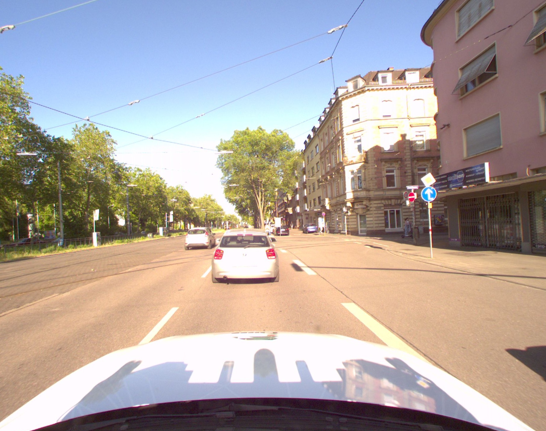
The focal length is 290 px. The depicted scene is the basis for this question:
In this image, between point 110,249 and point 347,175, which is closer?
point 110,249

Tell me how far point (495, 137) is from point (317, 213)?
31.9 m

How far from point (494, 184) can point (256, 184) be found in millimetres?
45967

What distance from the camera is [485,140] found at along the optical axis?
48.3 feet

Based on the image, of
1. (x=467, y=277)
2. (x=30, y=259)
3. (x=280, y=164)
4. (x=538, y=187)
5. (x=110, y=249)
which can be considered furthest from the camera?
(x=280, y=164)

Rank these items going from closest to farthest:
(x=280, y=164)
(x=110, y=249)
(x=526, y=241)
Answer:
(x=526, y=241), (x=110, y=249), (x=280, y=164)

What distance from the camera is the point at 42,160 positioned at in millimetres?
33764

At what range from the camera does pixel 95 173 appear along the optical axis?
41.9 meters

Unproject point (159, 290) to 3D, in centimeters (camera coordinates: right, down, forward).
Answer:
(-269, 175, 657)

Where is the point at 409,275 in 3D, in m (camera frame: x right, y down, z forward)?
(3.84, 1.70, 8.56)

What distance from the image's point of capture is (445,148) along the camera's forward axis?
56.8 feet

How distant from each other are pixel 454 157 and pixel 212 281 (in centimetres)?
1552

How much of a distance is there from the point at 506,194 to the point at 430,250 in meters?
3.92

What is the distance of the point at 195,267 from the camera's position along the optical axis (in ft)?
32.6

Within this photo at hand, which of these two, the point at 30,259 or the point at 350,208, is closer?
the point at 30,259

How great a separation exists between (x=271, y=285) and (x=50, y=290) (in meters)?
5.52

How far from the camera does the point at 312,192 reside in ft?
176

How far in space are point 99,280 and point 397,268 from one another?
9286 mm

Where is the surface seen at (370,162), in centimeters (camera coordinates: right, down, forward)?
(1013, -550, 3170)

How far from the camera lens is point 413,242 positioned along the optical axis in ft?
64.8

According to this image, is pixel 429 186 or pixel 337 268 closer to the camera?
pixel 337 268

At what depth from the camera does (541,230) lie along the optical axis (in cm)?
1212

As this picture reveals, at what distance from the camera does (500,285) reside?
7253 mm
